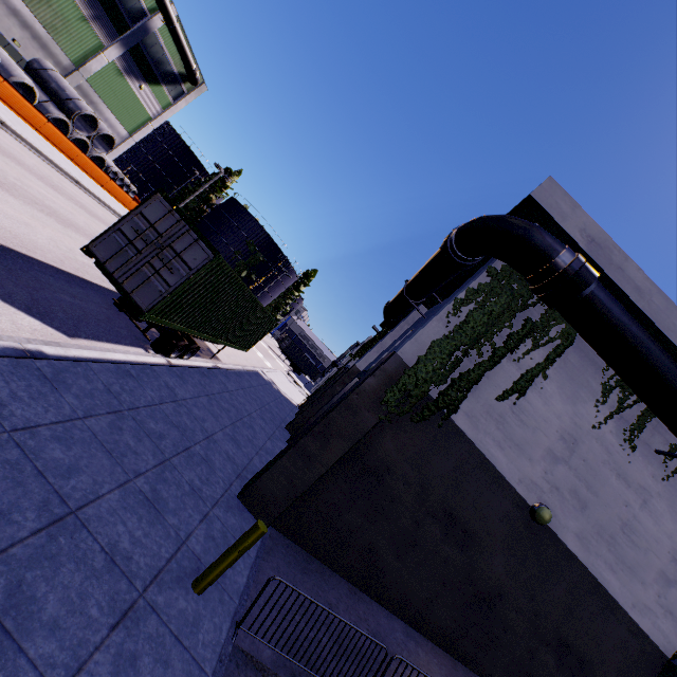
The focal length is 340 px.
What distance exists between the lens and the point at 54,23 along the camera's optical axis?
2512cm

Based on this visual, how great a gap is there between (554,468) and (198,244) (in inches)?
413

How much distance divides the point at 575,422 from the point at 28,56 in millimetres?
41250

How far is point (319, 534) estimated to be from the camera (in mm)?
8102

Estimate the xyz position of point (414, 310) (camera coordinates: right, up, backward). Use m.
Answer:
(4.16, 1.54, -18.61)

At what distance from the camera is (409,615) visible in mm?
8016

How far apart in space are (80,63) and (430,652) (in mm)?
43206

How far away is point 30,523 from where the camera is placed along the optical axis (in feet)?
11.5

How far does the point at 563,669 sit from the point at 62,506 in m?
11.2

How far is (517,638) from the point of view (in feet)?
26.5

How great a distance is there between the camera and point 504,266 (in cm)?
848

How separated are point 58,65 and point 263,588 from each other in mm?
40154

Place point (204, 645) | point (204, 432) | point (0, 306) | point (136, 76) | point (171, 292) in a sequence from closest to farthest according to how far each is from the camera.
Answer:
1. point (204, 645)
2. point (0, 306)
3. point (171, 292)
4. point (204, 432)
5. point (136, 76)

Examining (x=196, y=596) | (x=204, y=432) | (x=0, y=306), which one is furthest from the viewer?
(x=204, y=432)

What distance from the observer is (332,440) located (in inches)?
310

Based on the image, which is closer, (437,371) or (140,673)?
(140,673)

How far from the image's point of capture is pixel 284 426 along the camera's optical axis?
1764 centimetres

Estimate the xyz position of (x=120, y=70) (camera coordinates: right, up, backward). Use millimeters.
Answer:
(-19732, 24224, -30578)

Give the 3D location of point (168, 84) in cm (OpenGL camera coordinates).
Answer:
(-1746, 2616, -3481)

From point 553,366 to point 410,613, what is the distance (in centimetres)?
701

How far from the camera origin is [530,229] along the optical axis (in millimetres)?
7633

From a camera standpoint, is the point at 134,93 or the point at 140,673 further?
the point at 134,93

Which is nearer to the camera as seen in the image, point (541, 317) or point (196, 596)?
point (196, 596)
